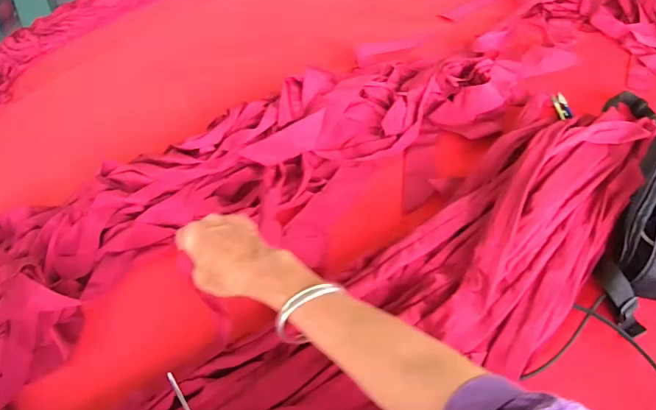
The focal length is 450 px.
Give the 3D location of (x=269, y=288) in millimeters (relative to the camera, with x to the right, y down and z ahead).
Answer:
(-48, 63, 348)

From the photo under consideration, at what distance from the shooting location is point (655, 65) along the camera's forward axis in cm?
65.8

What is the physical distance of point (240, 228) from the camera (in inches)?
15.45

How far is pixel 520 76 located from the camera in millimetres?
685

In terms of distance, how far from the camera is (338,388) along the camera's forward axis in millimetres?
384

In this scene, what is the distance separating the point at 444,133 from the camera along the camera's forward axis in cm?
62.9

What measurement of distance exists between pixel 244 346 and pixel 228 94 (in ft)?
1.394

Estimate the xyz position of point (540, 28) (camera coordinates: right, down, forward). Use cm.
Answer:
(41.0, -36.3, 79.3)

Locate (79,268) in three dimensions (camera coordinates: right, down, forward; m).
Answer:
(-0.373, 0.088, 0.587)

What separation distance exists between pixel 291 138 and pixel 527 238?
34.2cm

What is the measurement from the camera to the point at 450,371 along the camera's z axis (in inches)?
10.14

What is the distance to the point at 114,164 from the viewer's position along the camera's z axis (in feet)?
2.165

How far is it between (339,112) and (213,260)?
349 mm

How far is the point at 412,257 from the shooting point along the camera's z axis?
18.22 inches

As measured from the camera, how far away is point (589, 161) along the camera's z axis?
46.3 centimetres
